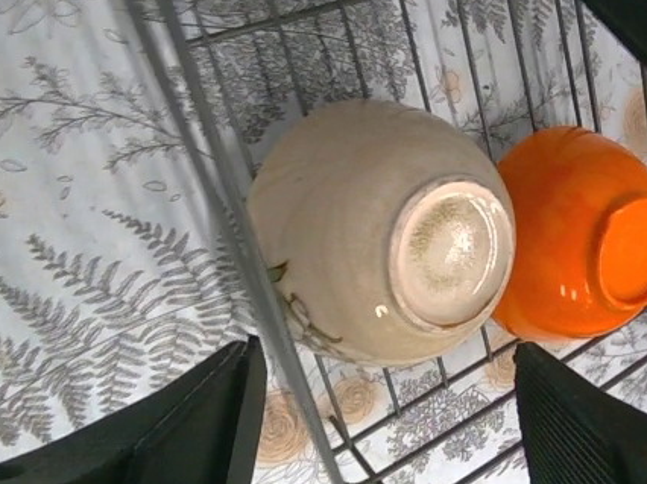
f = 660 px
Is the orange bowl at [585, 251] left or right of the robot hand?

Right

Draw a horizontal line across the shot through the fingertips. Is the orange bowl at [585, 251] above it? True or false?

True

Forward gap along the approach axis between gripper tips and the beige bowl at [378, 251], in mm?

69 mm

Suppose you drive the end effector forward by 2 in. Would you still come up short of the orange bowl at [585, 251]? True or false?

True

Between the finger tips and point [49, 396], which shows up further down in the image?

Point [49, 396]

